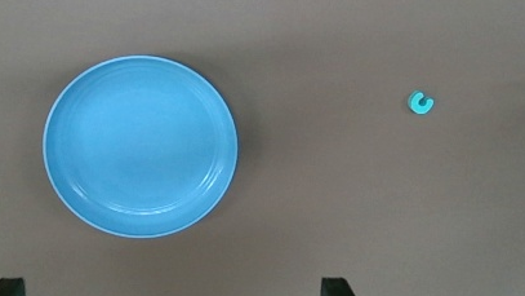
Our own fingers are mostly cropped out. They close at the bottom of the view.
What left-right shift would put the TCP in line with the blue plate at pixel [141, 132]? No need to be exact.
Just about 2 in left.
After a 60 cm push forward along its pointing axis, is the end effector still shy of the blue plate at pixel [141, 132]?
Nope
